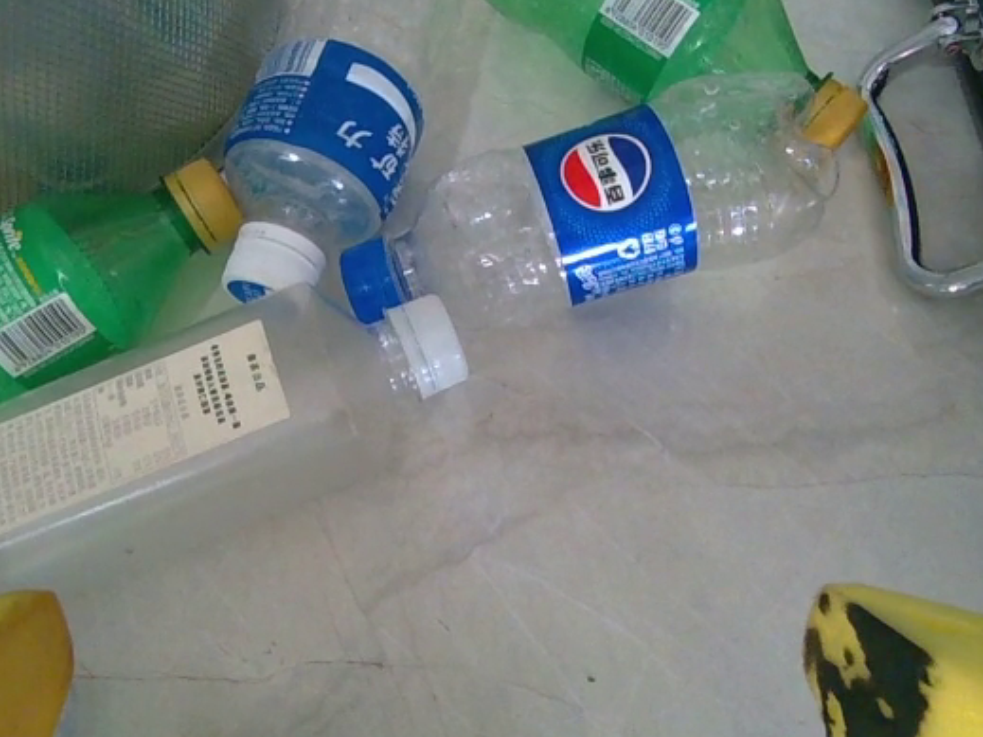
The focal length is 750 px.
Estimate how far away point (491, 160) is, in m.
0.240
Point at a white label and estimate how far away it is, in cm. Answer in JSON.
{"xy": [190, 402], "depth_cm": 21.2}
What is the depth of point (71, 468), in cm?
20.9
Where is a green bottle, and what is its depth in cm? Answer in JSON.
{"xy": [50, 288], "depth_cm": 23.8}
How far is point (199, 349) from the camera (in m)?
0.219
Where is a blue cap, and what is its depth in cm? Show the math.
Position in the image: (375, 287)
Endpoints: (347, 292), (395, 270)
Span in the image = sqrt((395 - 347)**2 + (292 - 270)**2) = 53 px
Real span ~ 1.8 cm
Distance = focal length * real span / span in the image = 750 * 1.8 / 53 = 25.5 cm
